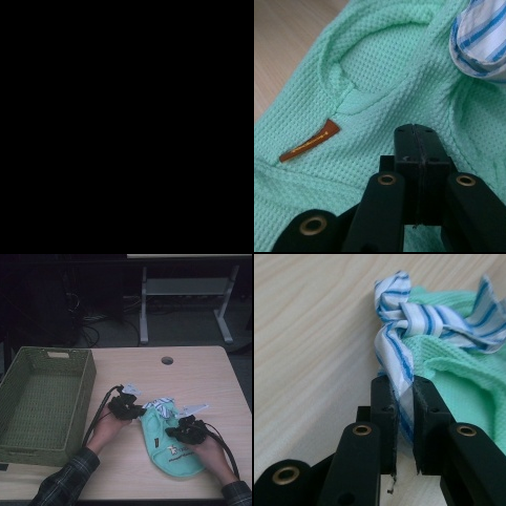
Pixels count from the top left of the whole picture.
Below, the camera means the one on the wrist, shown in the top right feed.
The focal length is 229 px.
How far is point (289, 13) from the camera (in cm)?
17.2
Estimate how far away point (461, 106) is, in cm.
11.6
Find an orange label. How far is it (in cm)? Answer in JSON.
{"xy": [310, 142], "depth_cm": 12.4}
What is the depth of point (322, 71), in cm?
14.0
